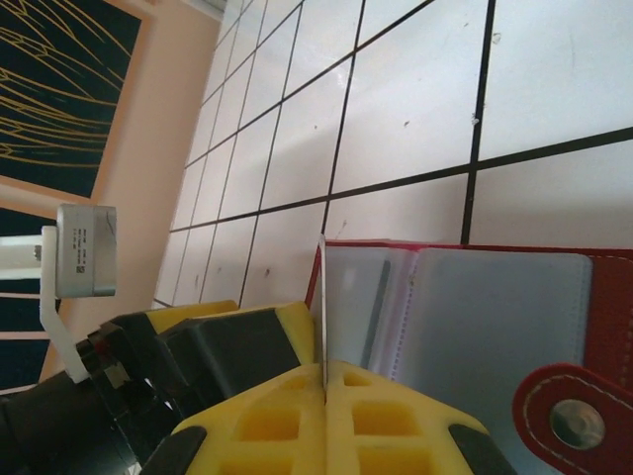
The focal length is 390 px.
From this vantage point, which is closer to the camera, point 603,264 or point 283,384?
point 283,384

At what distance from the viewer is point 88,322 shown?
0.574m

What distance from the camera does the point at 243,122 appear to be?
41.2 centimetres

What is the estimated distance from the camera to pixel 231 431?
6.3 cm

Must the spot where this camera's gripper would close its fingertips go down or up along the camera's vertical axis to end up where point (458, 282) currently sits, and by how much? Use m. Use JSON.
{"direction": "up", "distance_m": 0.019}

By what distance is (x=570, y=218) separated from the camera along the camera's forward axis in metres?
0.121

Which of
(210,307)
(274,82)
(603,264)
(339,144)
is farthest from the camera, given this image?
(274,82)

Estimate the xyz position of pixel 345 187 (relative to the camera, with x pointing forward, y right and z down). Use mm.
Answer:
(228, 17, -31)

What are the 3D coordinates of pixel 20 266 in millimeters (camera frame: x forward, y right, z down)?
(172, -132, 11)

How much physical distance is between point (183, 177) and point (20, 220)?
22.8 centimetres

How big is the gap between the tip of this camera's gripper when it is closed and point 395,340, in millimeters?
74

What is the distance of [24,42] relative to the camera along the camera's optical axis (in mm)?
551

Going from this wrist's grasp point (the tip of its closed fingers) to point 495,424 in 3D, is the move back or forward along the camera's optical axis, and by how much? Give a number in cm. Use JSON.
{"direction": "forward", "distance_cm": 2.7}

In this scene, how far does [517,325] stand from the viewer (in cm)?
12.2

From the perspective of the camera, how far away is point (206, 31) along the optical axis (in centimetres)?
67.8

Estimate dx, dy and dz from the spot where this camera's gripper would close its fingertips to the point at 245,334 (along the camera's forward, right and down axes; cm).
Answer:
(6.8, -3.1, 0.4)

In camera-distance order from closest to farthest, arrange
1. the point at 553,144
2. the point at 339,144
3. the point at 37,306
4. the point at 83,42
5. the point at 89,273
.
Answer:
the point at 553,144, the point at 89,273, the point at 339,144, the point at 37,306, the point at 83,42

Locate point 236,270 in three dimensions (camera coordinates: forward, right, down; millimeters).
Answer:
(332, -67, 25)

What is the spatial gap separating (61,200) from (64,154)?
6.7 cm

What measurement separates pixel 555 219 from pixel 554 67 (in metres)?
0.056

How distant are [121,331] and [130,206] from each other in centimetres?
46.2

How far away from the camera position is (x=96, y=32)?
0.598 meters

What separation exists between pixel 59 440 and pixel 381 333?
0.460 feet

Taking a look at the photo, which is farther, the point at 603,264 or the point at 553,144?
the point at 553,144

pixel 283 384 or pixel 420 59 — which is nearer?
pixel 283 384

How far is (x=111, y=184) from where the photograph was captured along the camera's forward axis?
598mm

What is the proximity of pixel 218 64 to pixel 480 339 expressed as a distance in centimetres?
57.3
